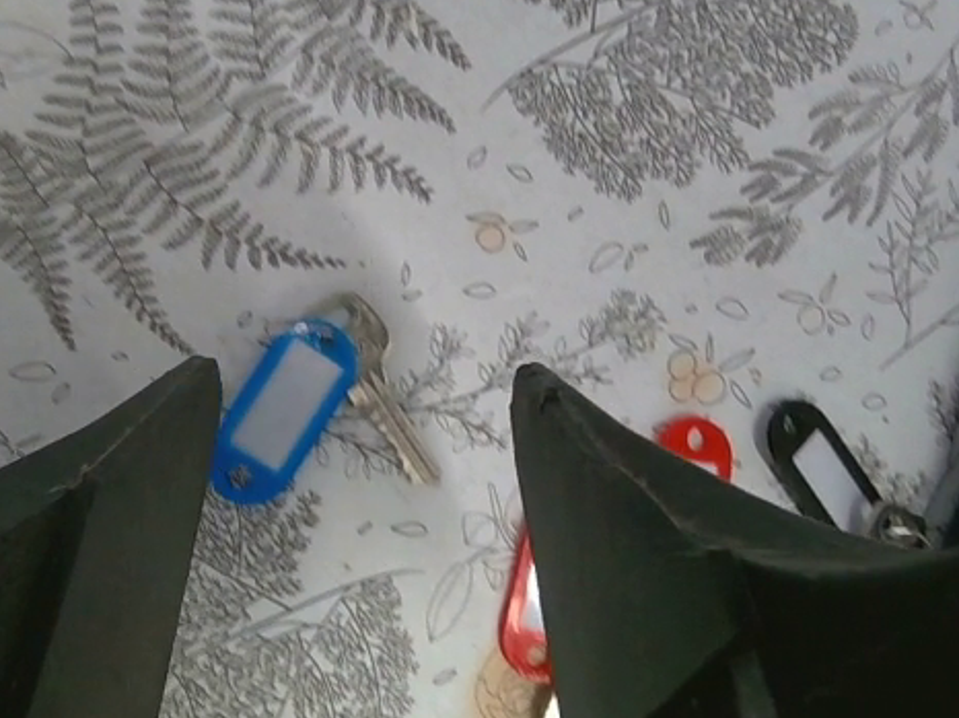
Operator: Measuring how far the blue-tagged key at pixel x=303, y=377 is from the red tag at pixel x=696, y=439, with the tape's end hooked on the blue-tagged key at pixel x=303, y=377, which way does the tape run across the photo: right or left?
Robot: right
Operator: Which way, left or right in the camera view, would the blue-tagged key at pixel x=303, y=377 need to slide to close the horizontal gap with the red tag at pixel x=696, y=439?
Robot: right
